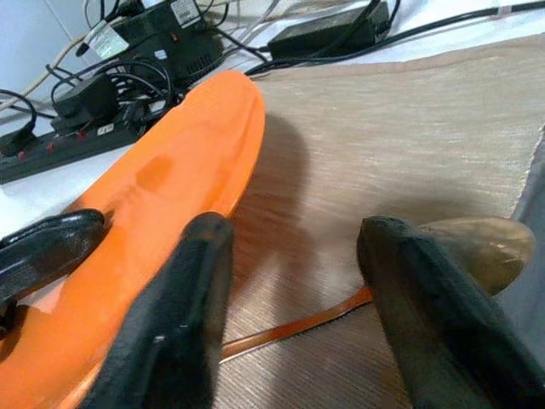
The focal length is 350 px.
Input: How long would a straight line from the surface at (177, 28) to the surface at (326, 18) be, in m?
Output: 0.239 metres
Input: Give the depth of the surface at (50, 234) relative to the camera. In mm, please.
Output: 206 millimetres
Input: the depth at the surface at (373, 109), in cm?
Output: 25.7 centimetres
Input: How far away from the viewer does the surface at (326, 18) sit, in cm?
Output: 42.5 centimetres
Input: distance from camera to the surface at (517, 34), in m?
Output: 0.275 metres
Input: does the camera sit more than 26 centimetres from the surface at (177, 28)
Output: Yep
